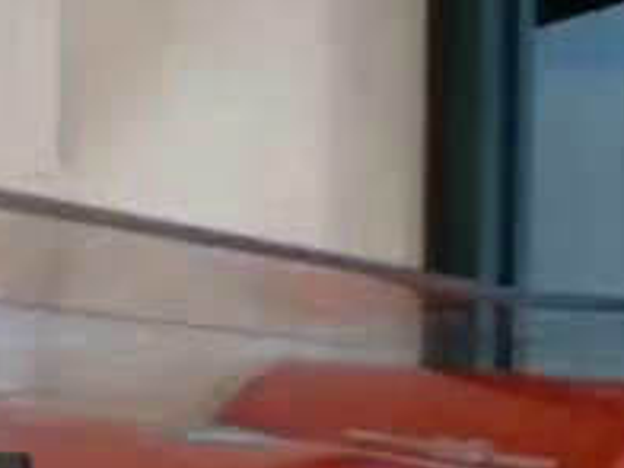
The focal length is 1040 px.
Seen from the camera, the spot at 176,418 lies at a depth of 223 mm.
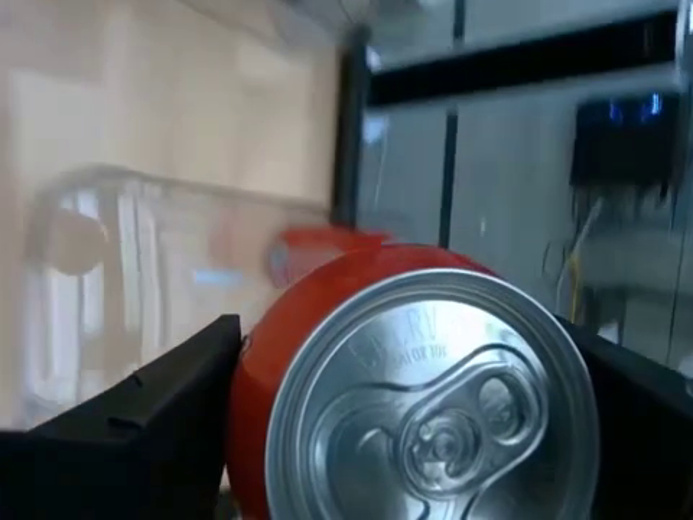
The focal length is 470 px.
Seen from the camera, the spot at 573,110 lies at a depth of 2456 mm.
